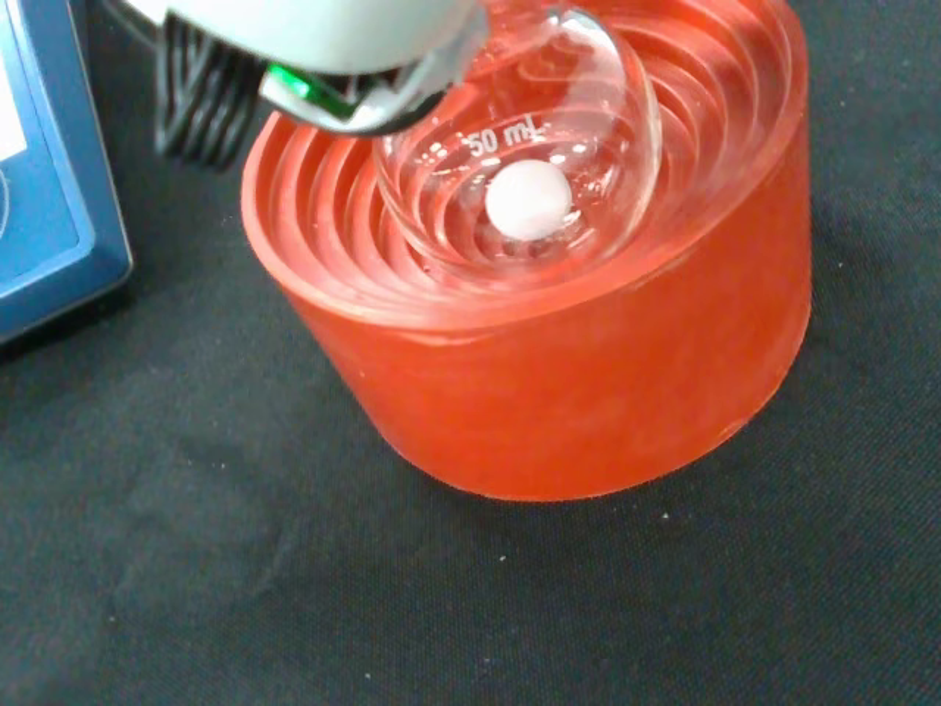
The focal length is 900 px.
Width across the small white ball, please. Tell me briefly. Just about 0.5 inches.
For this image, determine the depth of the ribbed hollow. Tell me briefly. About 4.9 inches from the camera.
